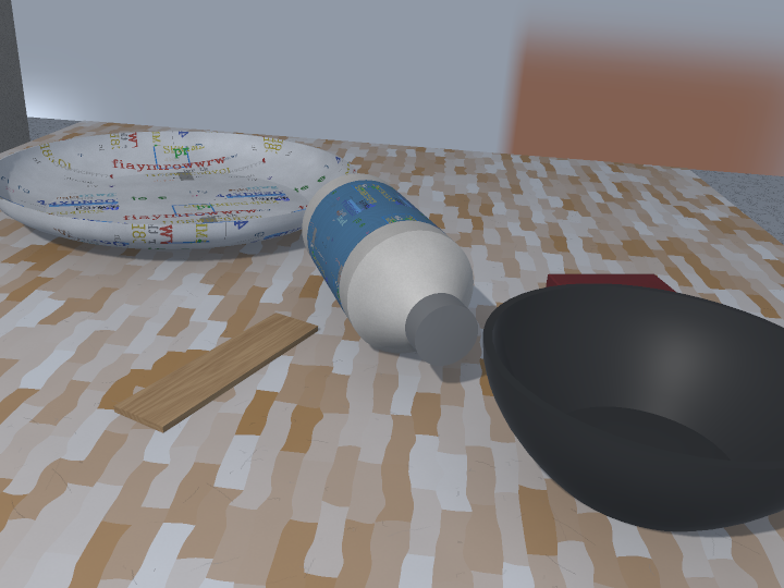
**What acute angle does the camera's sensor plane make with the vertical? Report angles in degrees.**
24

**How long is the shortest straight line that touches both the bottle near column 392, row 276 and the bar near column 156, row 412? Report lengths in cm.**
1.6

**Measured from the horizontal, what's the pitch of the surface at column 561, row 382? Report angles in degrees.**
50

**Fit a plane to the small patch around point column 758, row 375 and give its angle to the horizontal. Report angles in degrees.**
63

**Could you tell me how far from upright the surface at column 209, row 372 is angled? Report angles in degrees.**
90

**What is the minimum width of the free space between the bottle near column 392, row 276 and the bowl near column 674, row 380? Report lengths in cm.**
1.2

